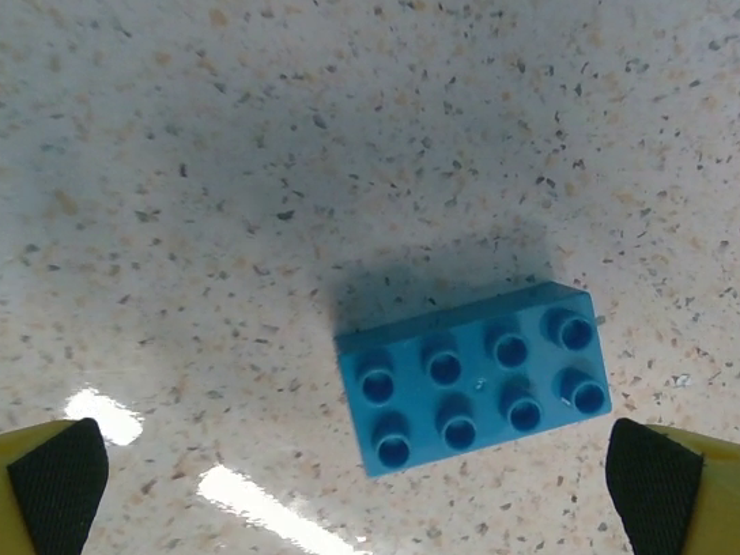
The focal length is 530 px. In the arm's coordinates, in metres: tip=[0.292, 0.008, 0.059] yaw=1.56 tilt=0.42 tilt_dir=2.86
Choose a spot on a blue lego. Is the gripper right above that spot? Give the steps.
Blue lego: at (490, 372)
Going straight down, the gripper lands at: (342, 392)
Gap right in the picture ~ 0.036 m
Gap up in the picture ~ 0.002 m
Picture right, in the arm's axes = (cos(yaw), sin(yaw)) = (cos(1.56), sin(1.56)) = (0.011, 1.000)
Picture up, in the arm's axes = (-sin(yaw), cos(yaw)) = (-1.000, 0.011)
Move = gap right * picture right + gap up * picture up = 0.036 * (0.011, 1.000) + 0.002 * (-1.000, 0.011) = (-0.002, 0.036) m
Target = tip + move = (0.292, 0.008) + (-0.002, 0.036) = (0.290, 0.044) m
Distance to move = sqrt((-0.002)**2 + 0.036**2) = 0.036 m
Lined up (within 0.02 m)? 0.036 >= 0.02, so no
